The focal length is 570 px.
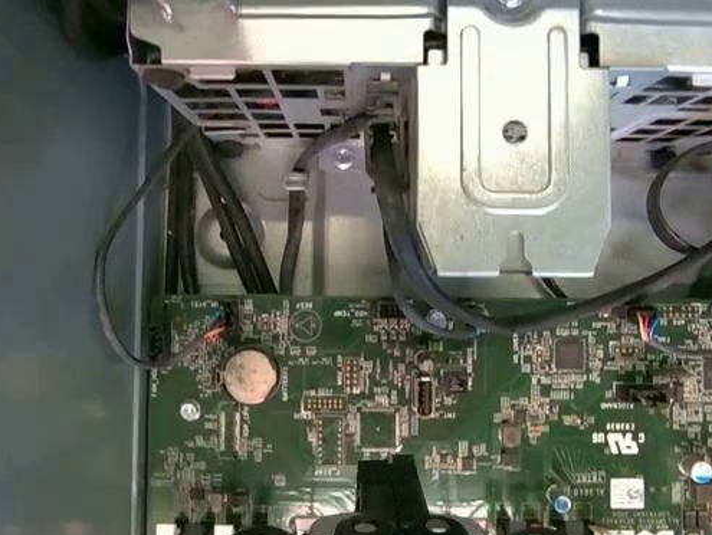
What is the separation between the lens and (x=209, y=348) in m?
0.221

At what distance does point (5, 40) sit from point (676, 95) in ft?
0.587

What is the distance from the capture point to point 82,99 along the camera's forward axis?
0.167 metres

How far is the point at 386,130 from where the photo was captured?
6.38 inches

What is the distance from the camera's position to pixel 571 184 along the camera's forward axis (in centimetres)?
14.0

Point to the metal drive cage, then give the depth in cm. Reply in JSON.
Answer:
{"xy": [517, 85], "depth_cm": 14.0}

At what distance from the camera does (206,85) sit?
0.526 feet

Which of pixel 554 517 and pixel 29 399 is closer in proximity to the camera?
pixel 29 399

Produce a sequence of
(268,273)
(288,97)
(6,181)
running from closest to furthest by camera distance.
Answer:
1. (6,181)
2. (288,97)
3. (268,273)

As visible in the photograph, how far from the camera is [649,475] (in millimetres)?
221

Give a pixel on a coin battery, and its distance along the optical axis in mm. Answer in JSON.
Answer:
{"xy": [246, 376], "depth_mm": 215}

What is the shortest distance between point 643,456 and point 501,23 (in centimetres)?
17.4

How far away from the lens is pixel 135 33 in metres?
0.142

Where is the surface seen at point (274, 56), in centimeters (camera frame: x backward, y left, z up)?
(-14.2, 2.1, 5.3)

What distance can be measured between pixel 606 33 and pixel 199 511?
0.693 ft

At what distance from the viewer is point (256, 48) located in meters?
0.142

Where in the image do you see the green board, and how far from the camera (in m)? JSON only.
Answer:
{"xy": [574, 400], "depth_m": 0.222}

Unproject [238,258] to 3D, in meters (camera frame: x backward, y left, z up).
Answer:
(-0.230, 0.047, 0.004)

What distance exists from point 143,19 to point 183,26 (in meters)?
0.010

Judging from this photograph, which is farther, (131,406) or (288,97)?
(131,406)
